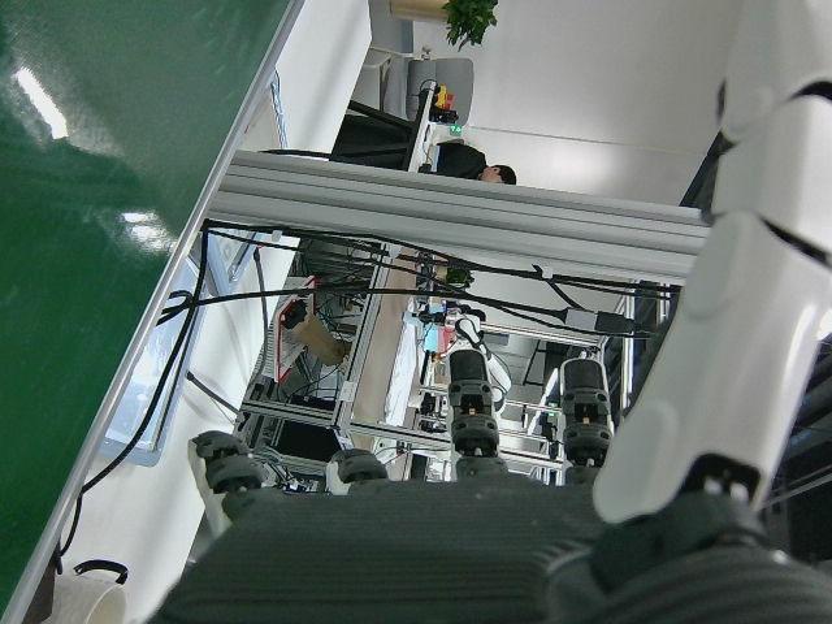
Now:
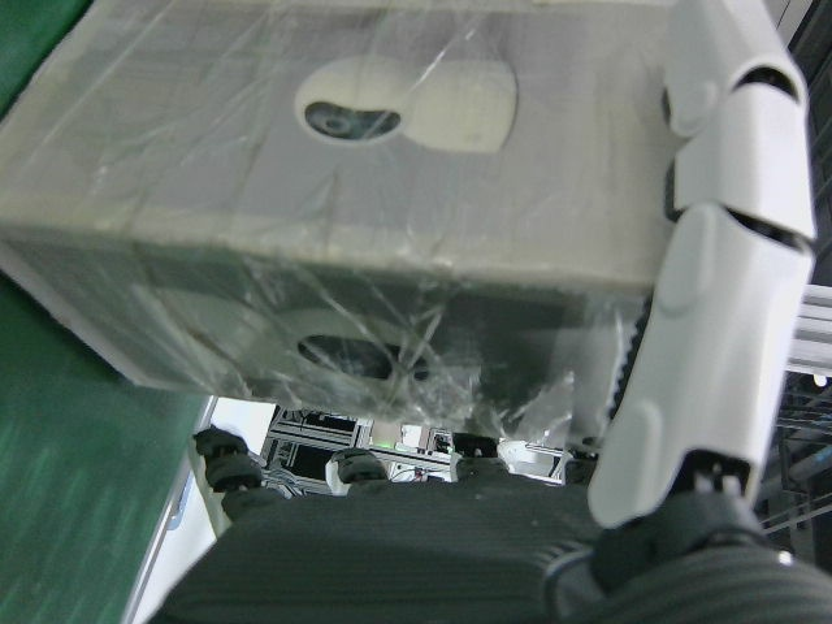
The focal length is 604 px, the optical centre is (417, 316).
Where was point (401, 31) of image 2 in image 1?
out of view
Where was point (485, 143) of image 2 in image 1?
out of view
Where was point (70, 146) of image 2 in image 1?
out of view
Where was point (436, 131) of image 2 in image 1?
out of view
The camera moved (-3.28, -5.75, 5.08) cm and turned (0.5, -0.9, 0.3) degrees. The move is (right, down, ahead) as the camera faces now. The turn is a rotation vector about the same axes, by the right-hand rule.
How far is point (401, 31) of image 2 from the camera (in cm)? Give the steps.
In image 1: out of view, so can't triangulate
Depth ≈ 12.2 cm
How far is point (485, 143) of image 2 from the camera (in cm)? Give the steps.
In image 1: out of view, so can't triangulate
Depth ≈ 10.6 cm
